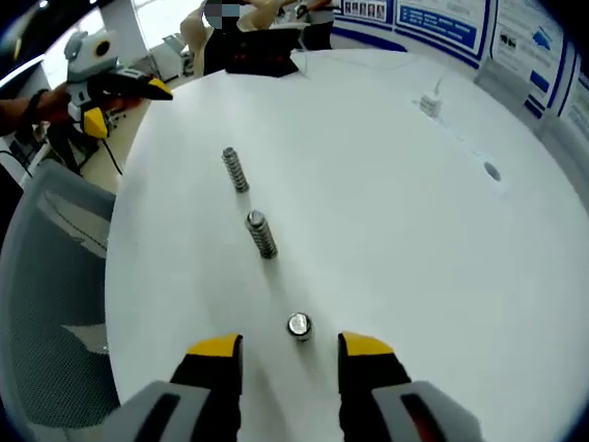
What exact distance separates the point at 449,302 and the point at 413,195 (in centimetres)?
12.6

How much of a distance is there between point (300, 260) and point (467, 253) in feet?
0.60

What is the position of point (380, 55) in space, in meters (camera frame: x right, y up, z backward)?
(0.317, 0.619, -0.591)

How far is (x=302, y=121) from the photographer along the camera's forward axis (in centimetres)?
32.0

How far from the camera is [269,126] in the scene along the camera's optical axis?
320mm

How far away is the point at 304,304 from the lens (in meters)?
0.17

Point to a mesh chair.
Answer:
[49,319]

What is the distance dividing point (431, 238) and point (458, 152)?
0.20 metres

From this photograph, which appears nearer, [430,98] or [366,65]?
[430,98]

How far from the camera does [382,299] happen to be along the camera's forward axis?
168 millimetres

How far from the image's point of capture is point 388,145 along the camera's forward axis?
277 mm

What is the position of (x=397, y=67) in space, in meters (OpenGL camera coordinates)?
(0.324, 0.487, -0.505)

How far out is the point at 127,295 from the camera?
0.601 ft

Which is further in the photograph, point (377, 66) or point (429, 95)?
point (377, 66)

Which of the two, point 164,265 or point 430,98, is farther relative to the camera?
point 430,98

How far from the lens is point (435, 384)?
0.386 ft

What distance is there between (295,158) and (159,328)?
0.25m

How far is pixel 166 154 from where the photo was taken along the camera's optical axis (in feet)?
1.04
